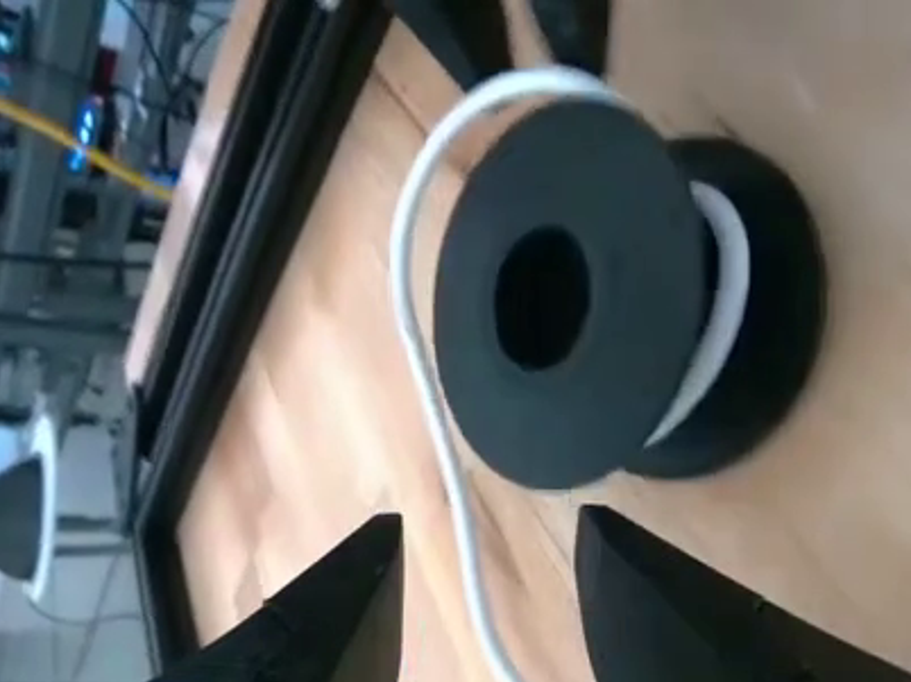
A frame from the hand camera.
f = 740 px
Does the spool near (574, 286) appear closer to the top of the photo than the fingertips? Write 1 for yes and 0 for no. 1.
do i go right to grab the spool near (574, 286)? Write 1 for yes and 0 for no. 1
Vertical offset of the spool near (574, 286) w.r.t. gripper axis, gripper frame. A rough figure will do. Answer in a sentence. Go 3 cm up.
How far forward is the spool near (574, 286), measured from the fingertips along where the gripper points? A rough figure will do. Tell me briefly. Something like 4 cm.
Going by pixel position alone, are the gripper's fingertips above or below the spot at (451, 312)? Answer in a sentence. The gripper's fingertips appear below the spot at (451, 312) in the photo.
